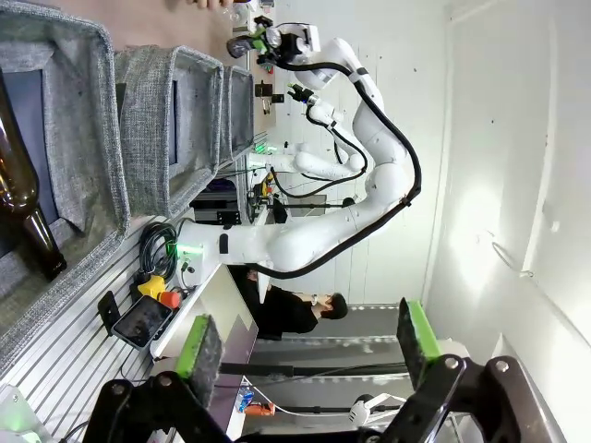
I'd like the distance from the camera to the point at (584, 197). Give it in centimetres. Somewhere near 140.7 cm.
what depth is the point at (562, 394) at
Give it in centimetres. Roughly 139.1 cm from the viewpoint.
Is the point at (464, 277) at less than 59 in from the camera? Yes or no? no
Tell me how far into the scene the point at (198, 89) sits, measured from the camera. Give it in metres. It's roughly 0.595 m from the lens.
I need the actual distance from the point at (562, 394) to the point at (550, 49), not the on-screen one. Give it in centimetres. That's roughly 218.0 cm.
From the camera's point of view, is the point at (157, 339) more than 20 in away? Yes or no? yes
